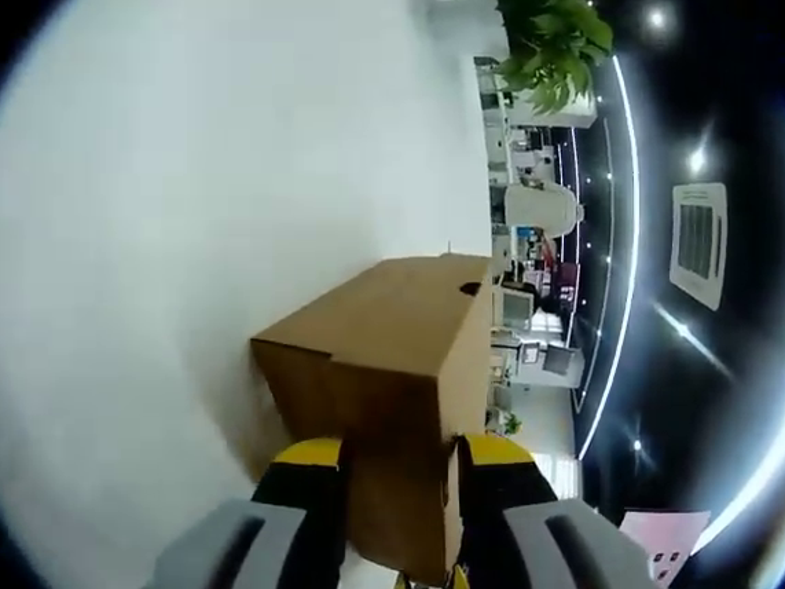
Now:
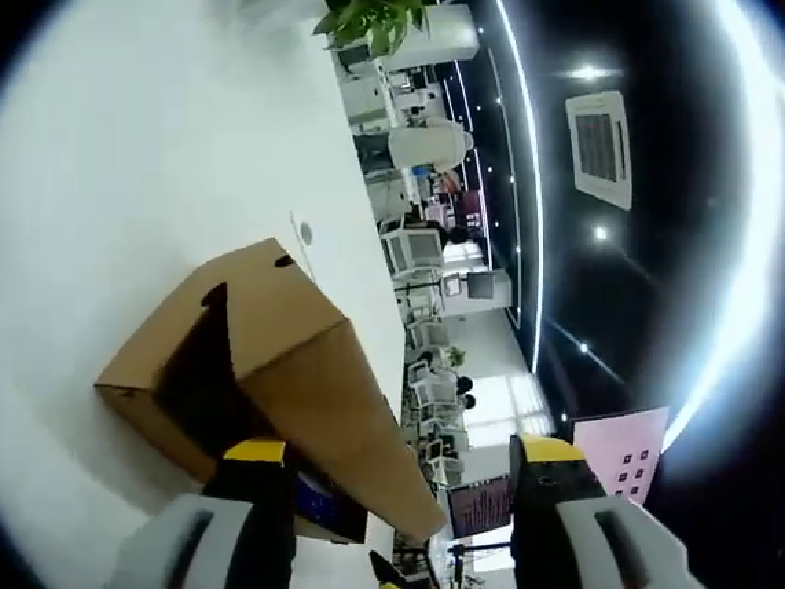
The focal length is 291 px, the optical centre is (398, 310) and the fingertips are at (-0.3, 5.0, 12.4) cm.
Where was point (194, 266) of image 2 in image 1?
[374, 260]
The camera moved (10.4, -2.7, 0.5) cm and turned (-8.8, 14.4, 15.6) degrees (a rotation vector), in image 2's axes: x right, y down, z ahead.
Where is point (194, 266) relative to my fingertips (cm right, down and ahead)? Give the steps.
Same point in image 1: (374, 260)
Lens distortion: too large to triangulate
Depth by eye ≈ 21.5 cm
Right of the camera ≈ -18.6 cm
Down from the camera ≈ -4.0 cm
From the fingertips = (right, down, depth) - fingertips = (-18.6, -4.0, 21.5) - (-0.3, 5.0, 12.4) = (-18.3, -9.0, 9.1) cm
Between the fingers? no
